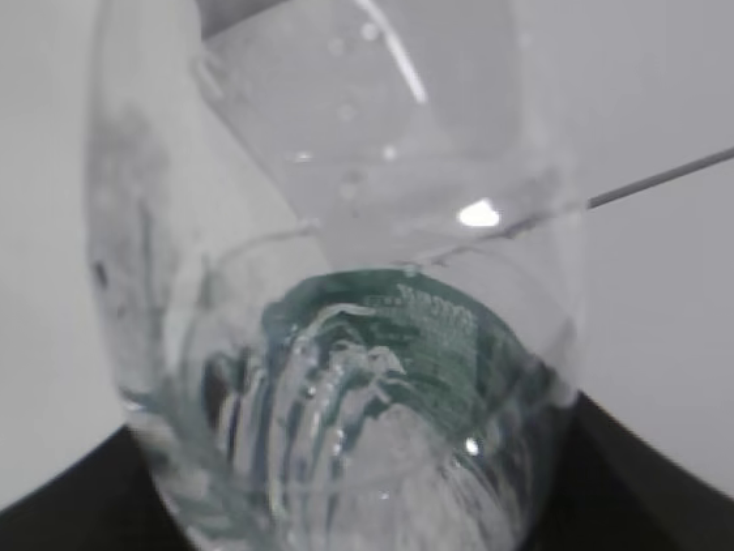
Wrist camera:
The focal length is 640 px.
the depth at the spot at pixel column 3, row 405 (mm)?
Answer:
The spot at pixel column 3, row 405 sits about 296mm away.
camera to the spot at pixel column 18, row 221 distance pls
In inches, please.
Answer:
The camera is 13.7in from the spot at pixel column 18, row 221.
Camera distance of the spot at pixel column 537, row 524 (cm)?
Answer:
Around 10.6cm.
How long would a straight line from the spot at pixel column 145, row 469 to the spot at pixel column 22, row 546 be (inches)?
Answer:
It comes to 0.7in.
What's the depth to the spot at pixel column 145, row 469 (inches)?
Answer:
3.3in, roughly.
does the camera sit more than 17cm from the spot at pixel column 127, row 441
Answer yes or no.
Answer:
no
